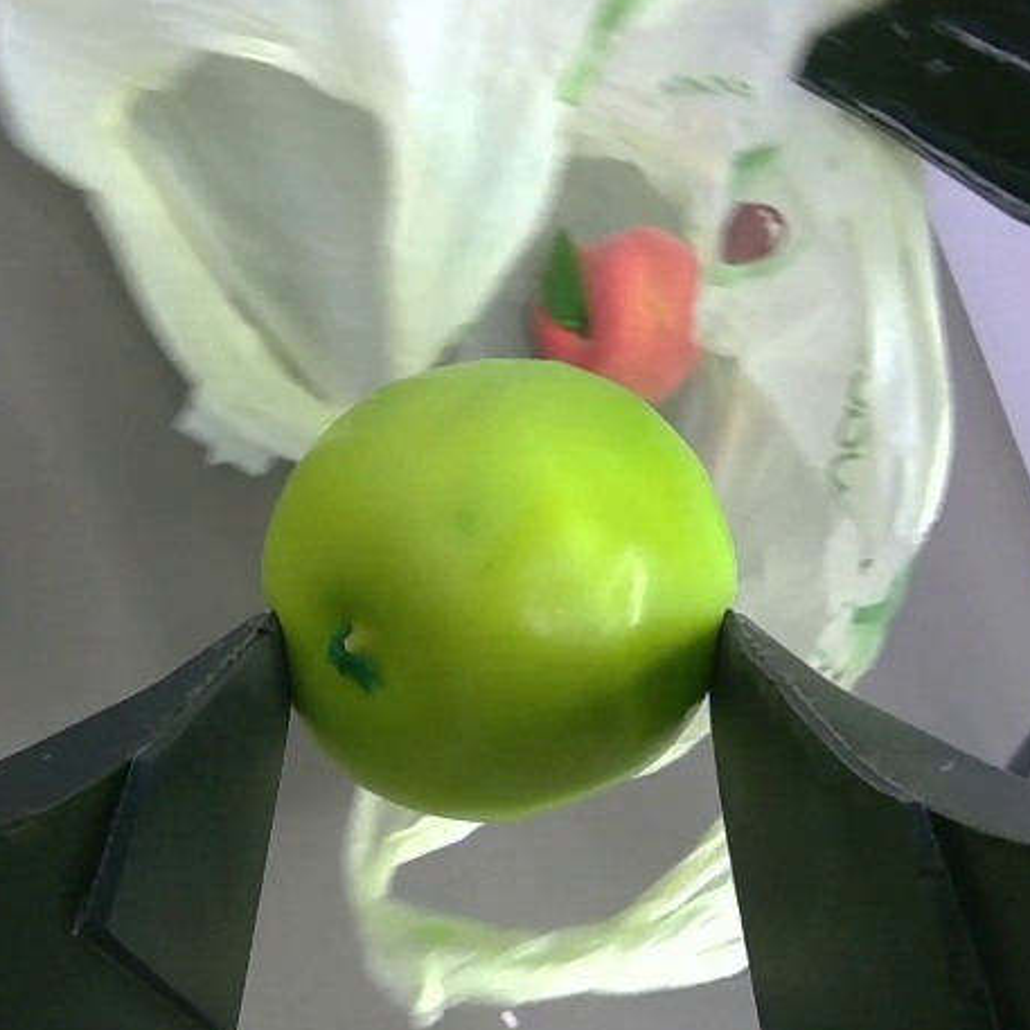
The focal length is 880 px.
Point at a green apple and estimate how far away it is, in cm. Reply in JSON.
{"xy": [503, 555], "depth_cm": 12.2}
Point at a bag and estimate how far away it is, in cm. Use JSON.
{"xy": [327, 172], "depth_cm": 34.7}
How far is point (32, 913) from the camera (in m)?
0.067
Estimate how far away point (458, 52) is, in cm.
20.2
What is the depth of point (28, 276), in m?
0.276
